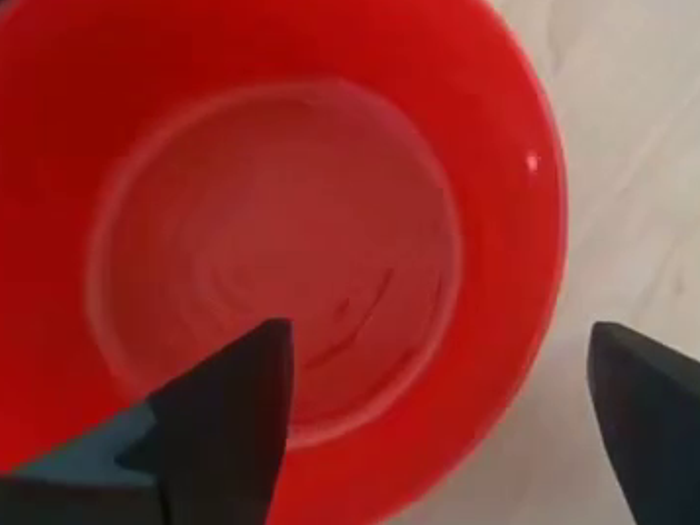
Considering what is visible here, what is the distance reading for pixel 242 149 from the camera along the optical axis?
14.8 cm

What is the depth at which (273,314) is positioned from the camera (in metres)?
0.14

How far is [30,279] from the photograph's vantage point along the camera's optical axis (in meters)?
0.13

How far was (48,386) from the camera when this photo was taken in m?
0.12

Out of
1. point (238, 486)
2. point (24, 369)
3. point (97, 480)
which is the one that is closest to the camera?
point (97, 480)

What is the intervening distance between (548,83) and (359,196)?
5.4 cm

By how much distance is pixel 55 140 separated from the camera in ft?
0.44

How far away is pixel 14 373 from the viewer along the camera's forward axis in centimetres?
12.0

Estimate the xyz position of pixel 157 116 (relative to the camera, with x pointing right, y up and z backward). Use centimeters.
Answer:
(-4.3, 3.3, -14.5)

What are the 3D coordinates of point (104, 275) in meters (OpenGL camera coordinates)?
(-0.054, -0.003, -0.144)

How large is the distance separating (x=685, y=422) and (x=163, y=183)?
11.6 cm

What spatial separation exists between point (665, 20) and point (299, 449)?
0.13 meters

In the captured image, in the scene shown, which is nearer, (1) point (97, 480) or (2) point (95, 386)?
(1) point (97, 480)

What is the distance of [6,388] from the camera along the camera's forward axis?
11.6cm

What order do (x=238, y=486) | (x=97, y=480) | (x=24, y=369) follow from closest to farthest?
(x=97, y=480)
(x=238, y=486)
(x=24, y=369)

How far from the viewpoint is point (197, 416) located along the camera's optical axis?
72 mm

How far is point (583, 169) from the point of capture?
0.472ft

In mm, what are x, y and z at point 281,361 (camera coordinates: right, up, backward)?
(-10, -15, -98)

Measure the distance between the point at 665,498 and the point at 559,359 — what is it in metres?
0.05

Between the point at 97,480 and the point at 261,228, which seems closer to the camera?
the point at 97,480

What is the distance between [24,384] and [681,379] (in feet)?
0.36

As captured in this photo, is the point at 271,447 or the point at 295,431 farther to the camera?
the point at 295,431
